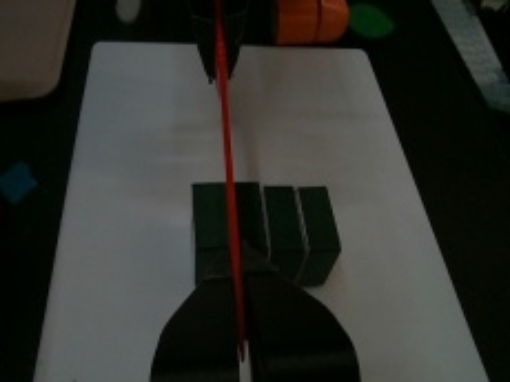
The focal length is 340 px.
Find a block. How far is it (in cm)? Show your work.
Location: (320, 225)
Edge pixels: (304, 236), (338, 236)
Apparent span = 338 − 304 = 34 px
True span ≈ 2.0 cm
Depth = focal length × true span ÷ apparent span = 340 × 2.0 ÷ 34 = 20.0 cm
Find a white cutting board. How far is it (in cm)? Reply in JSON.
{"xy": [149, 127], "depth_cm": 28.8}
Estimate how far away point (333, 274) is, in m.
0.235
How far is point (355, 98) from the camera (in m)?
0.321
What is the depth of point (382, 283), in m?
0.234
